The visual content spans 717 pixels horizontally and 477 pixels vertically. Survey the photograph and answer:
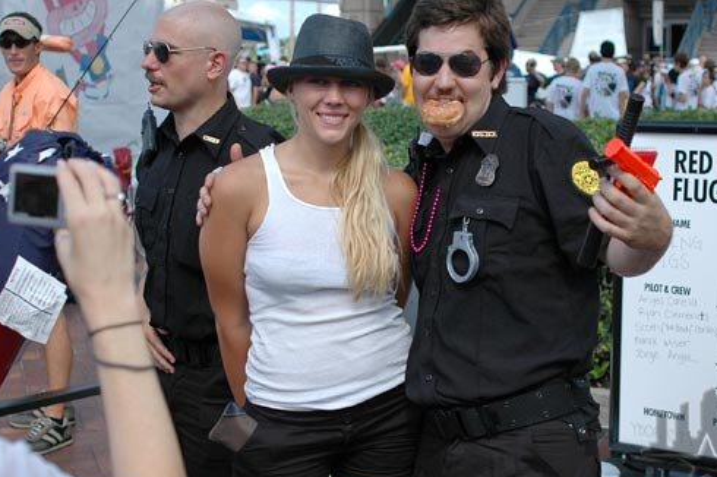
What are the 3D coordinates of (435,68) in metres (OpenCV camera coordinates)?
(0.20, -0.44, 2.83)

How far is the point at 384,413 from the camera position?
2.97 metres

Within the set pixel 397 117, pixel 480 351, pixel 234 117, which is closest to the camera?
pixel 480 351

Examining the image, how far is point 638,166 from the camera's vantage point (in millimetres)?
2289

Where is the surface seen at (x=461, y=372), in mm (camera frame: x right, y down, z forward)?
(254, 329, 2701)

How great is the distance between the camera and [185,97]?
3670 millimetres

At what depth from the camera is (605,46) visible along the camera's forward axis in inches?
643

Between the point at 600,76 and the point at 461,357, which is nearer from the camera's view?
the point at 461,357

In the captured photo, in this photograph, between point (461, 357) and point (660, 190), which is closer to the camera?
point (461, 357)

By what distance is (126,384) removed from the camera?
1.66 m

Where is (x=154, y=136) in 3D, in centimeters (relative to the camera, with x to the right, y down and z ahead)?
(-70, -35, 375)

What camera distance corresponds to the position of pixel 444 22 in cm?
285

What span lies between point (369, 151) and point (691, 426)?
182 centimetres

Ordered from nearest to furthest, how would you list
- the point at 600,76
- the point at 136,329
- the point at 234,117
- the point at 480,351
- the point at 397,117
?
the point at 136,329
the point at 480,351
the point at 234,117
the point at 397,117
the point at 600,76

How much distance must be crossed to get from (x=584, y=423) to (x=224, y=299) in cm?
106

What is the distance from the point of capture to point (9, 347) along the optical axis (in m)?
2.87

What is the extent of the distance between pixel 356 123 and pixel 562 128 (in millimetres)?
625

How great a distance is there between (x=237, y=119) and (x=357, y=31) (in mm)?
748

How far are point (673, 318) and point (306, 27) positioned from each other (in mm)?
1892

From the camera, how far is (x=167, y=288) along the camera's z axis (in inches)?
140

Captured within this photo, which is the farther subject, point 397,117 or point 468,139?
point 397,117

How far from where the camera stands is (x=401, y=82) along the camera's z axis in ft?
53.4

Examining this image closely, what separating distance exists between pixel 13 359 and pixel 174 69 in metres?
1.19
